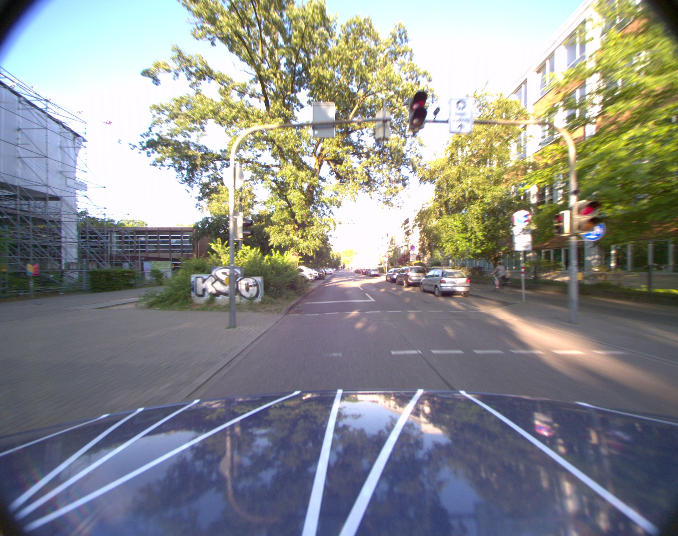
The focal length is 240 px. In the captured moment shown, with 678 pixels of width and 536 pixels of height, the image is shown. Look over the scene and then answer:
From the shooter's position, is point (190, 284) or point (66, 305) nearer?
point (190, 284)

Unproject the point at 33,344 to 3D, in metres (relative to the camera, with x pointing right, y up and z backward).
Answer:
(-6.64, -1.59, -5.15)

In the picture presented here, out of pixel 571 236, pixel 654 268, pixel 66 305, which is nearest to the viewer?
pixel 571 236

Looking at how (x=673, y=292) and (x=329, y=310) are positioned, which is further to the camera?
(x=673, y=292)

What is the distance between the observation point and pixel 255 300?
9.19 meters

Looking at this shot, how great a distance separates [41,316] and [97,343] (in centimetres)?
500

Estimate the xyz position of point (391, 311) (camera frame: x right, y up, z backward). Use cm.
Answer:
(217, -175, -1019)

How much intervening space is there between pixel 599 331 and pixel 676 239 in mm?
7087

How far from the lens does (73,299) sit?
455 inches

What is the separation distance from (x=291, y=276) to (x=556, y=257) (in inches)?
832

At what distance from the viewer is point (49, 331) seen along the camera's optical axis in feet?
20.2

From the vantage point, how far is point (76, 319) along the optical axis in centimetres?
743

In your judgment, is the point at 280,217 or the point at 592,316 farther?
the point at 280,217

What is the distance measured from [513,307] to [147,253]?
166 feet

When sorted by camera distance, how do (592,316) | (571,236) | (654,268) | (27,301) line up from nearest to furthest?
1. (571,236)
2. (592,316)
3. (27,301)
4. (654,268)

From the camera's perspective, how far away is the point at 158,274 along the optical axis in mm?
18098

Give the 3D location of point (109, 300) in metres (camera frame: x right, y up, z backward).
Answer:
(-11.05, -1.41, -11.38)

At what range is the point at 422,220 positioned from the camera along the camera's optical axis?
65.5 feet

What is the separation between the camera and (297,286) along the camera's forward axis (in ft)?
40.3

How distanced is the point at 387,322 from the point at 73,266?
25.2 m

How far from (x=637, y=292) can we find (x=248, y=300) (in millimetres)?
19253

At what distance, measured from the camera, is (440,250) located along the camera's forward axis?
65.5ft

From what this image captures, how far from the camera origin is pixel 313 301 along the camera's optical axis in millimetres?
12275
